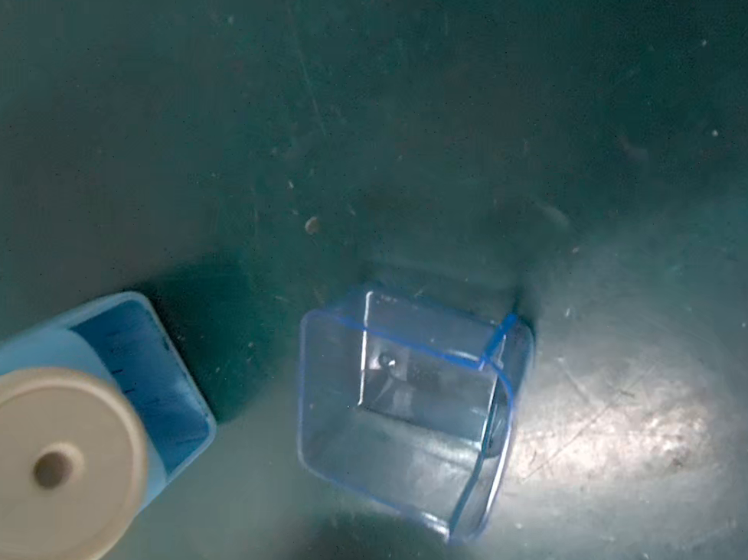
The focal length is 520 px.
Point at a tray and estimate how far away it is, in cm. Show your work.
Pixel: (408, 415)
Endpoints: (298, 382), (513, 434)
Apparent size = √((513 - 298)² + (434 - 382)²) = 221 px
True size ≈ 7.6 cm
Distance = focal length × true size / apparent size = 520 × 7.6 / 221 = 17.9 cm
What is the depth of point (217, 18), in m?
0.141
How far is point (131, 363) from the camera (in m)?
0.174
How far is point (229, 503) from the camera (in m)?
0.216
